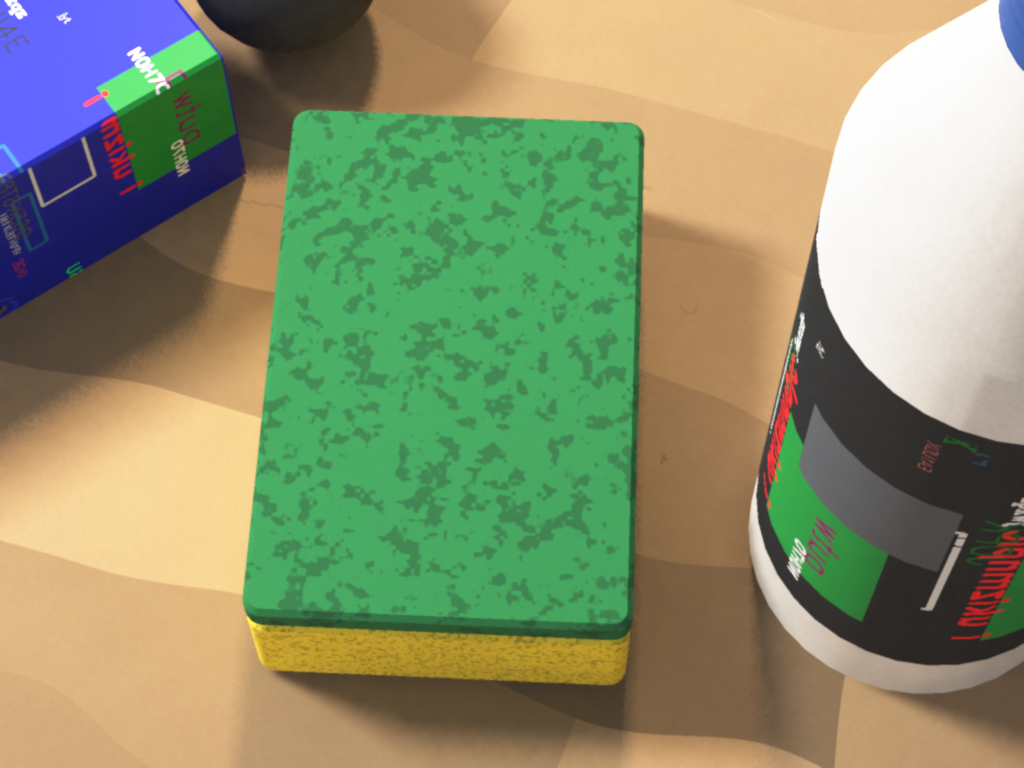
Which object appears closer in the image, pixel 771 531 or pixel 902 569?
pixel 902 569

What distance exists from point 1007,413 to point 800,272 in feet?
0.457

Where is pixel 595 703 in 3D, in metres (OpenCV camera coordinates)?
(0.015, 0.056, 0.391)

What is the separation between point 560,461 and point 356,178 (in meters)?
0.067

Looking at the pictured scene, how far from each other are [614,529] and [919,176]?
0.363 ft

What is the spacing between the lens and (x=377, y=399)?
385 millimetres

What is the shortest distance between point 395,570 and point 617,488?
40 millimetres

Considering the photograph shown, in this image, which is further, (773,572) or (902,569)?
(773,572)

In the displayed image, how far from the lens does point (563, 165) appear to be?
0.406 metres

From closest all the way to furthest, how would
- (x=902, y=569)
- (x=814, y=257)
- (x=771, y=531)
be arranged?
(x=814, y=257) → (x=902, y=569) → (x=771, y=531)

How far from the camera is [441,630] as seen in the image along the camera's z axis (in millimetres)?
370

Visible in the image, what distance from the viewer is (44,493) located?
409mm

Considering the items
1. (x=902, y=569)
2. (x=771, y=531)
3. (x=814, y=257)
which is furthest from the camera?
(x=771, y=531)

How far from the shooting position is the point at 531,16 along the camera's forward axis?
17.98 inches

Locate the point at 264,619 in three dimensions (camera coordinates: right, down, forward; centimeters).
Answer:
(-4.1, 3.9, 36.9)

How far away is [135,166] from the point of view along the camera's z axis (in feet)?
1.356

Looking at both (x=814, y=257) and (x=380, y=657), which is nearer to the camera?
(x=814, y=257)

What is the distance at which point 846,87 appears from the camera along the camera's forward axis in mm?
449

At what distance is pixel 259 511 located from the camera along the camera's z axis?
37.5 centimetres

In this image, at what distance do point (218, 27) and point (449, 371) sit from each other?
0.097m

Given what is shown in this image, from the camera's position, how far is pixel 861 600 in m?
0.364

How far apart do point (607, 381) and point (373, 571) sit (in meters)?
0.053

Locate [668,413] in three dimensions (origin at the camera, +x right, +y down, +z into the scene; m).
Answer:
(0.029, 0.005, 0.416)
